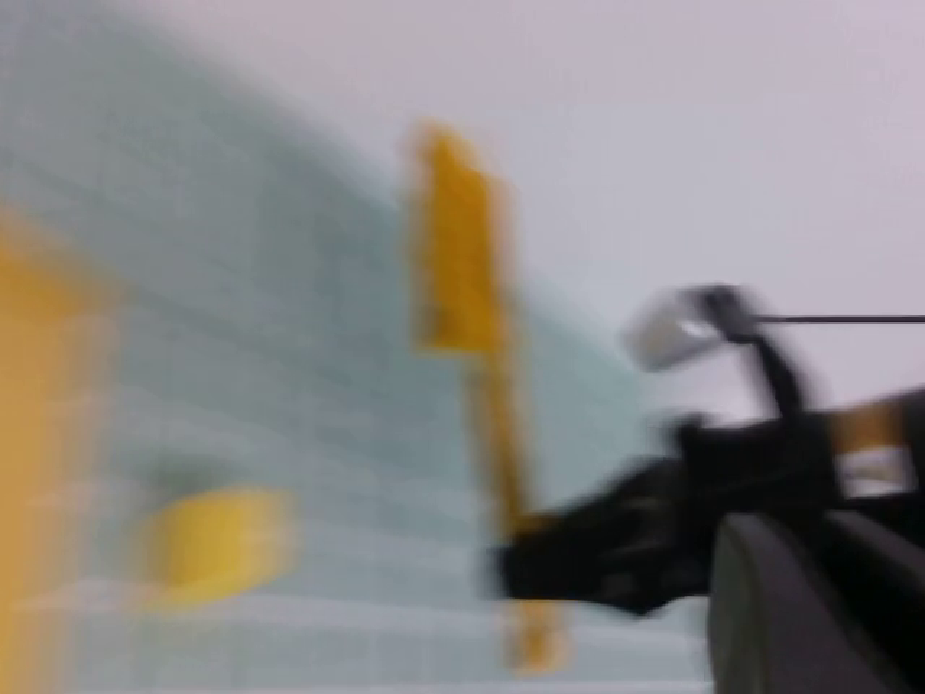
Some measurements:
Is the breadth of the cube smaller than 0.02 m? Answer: no
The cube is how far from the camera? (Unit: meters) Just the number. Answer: 0.454
